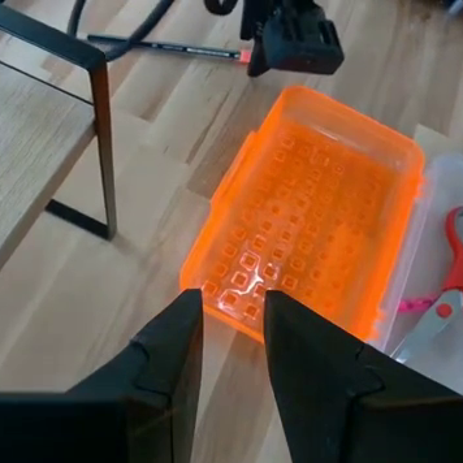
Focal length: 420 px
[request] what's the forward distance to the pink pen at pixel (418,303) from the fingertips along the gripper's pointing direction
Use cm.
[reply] 19.0 centimeters forward.
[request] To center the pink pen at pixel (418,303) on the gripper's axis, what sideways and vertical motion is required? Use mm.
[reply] 155 millimeters to the right, then 102 millimeters down.
